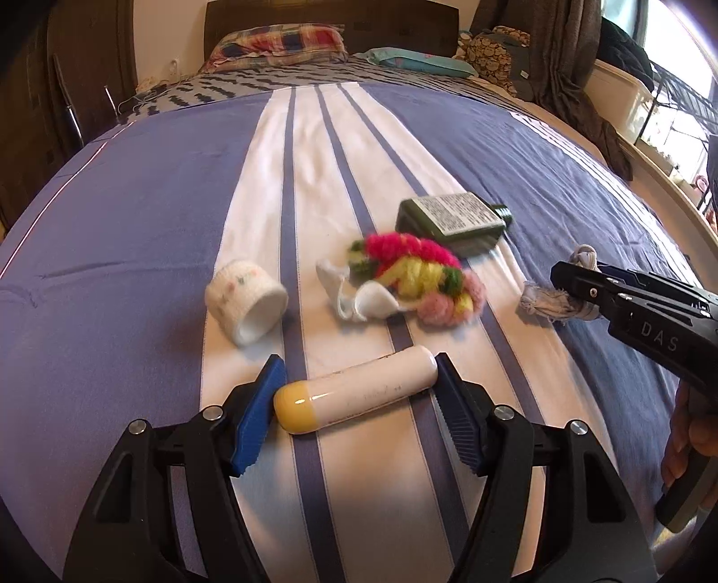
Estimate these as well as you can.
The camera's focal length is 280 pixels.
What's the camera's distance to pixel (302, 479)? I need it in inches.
~3in
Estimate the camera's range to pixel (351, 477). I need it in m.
~0.09m
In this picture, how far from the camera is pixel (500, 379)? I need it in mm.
~118mm
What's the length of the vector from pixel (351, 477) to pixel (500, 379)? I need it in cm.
~8cm
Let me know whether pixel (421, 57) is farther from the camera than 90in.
no
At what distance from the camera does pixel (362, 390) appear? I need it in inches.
~4in
